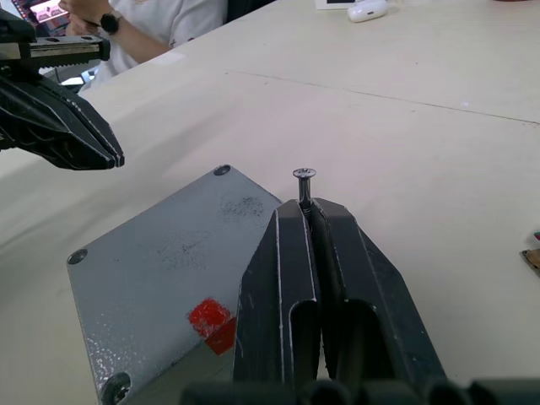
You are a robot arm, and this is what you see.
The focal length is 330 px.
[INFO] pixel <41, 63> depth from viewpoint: 158 millimeters
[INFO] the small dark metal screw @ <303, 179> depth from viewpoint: 102 millimeters
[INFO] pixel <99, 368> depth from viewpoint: 99 millimeters
